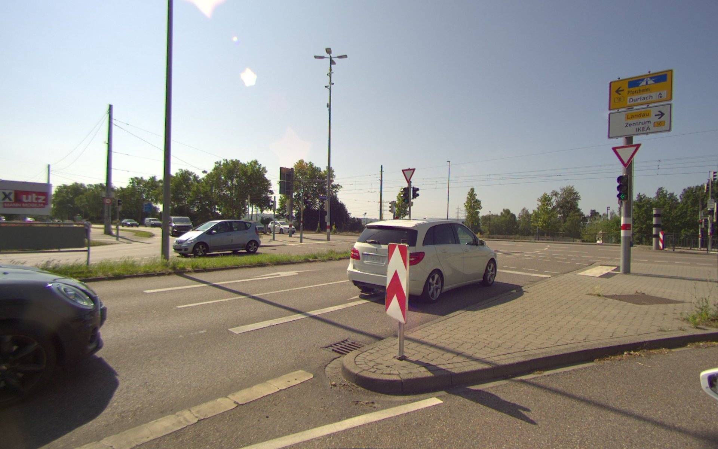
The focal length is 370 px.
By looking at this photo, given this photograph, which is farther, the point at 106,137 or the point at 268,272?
the point at 106,137

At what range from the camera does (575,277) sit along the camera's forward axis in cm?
944

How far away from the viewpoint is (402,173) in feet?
62.4

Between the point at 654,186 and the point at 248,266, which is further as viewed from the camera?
the point at 654,186

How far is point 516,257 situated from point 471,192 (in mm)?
47009

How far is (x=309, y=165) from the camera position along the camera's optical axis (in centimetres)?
7660

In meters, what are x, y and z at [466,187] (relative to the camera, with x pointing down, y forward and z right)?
(-6.40, 61.88, 17.57)

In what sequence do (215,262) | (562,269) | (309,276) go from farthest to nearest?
1. (562,269)
2. (215,262)
3. (309,276)

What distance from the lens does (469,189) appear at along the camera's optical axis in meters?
61.1

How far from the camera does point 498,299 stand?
6653 millimetres

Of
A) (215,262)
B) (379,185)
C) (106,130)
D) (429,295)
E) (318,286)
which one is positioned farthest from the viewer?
(379,185)

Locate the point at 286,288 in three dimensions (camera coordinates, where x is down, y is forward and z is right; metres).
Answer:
(1.24, 7.74, -1.59)

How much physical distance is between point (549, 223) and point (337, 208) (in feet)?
129

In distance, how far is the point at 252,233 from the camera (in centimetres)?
1796

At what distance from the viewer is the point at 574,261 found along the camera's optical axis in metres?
14.6

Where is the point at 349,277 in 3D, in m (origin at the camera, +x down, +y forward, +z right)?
(0.93, 7.09, -0.24)

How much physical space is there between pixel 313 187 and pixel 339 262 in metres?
65.5

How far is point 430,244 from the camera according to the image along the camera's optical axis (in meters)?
7.04

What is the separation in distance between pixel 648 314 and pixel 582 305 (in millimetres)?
894

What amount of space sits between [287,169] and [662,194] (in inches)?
2771

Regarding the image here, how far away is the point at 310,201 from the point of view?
3086 inches

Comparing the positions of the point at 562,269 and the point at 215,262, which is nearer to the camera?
the point at 215,262

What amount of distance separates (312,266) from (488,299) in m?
5.97
